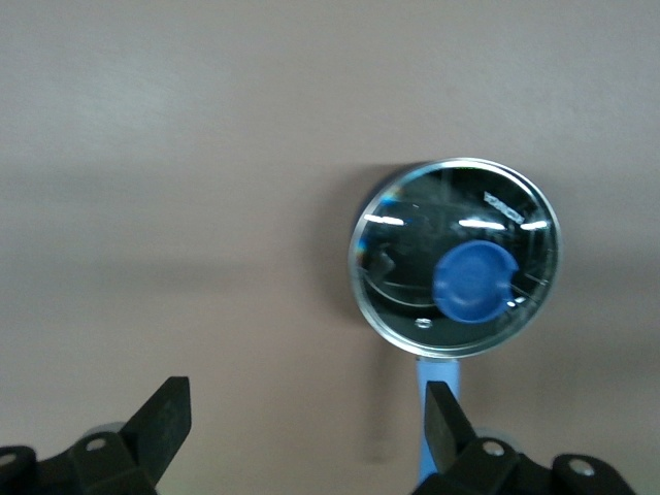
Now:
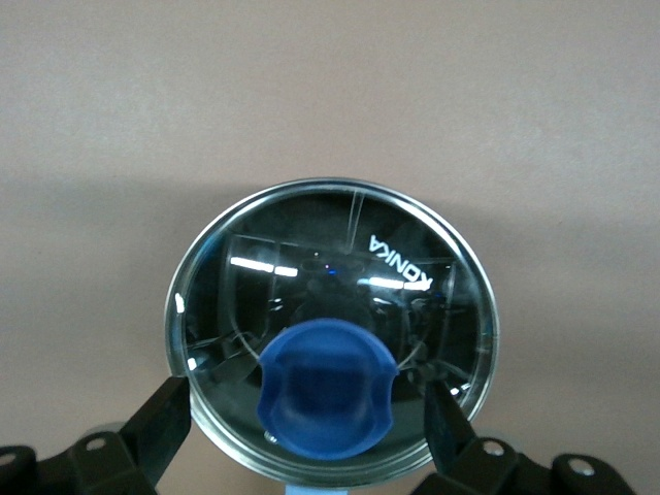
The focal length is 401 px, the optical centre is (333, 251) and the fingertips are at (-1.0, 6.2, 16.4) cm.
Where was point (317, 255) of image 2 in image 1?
[453, 206]
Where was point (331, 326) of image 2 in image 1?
[478, 244]
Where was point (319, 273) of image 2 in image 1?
[455, 217]
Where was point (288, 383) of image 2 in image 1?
[452, 281]
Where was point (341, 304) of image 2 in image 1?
[472, 235]
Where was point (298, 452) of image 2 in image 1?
[460, 318]
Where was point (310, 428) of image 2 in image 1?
[466, 306]
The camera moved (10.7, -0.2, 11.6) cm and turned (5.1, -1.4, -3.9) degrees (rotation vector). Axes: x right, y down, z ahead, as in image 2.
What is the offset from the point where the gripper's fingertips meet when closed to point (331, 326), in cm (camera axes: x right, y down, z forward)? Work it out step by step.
In image 1: (478, 244)
Lens distortion: small
With the camera's turn undone = (478, 244) rotated by (-5.1, 1.4, 3.9) degrees = (489, 290)
Parallax in x = 489 - 331 = 158 px
Pixels from centre = 489 - 333 = 156 px
Depth = (focal length * move right - pixels from centre * move ahead) / parallax = (401 * 10.7 - 156 * 11.6) / 158 = (4290.7 - 1809.6) / 158 = 2481.1 / 158 = 15.7 cm
Right of the camera = (x - centre x) * depth / focal length = (331 - 333) * 15.7 / 401 = -0.1 cm
Down from the camera = (y - centre y) * depth / focal length = (326 - 251) * 15.7 / 401 = 2.9 cm
Offset = (right, down, depth) - fingertips = (-0.1, 2.9, 15.7) - (-1.0, 6.2, 16.4) = (0.9, -3.3, -0.7) cm
Between the fingers? no
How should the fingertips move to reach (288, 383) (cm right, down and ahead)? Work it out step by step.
In image 1: (452, 281)
Lens distortion: small
With the camera's turn undone = (452, 281) rotated by (-5.1, 1.4, 3.9) degrees = (461, 326)
Parallax in x = 461 - 288 = 173 px
Pixels from centre = 461 - 333 = 128 px
Depth = (focal length * move right - pixels from centre * move ahead) / parallax = (401 * 10.7 - 128 * 11.6) / 173 = (4290.7 - 1484.8) / 173 = 2805.9 / 173 = 16.2 cm
Right of the camera = (x - centre x) * depth / focal length = (288 - 333) * 16.2 / 401 = -1.8 cm
Down from the camera = (y - centre y) * depth / focal length = (383 - 251) * 16.2 / 401 = 5.3 cm
Offset = (right, down, depth) - fingertips = (-1.8, 5.3, 16.2) - (-1.0, 6.2, 16.4) = (-0.8, -0.9, -0.2) cm
Between the fingers? yes
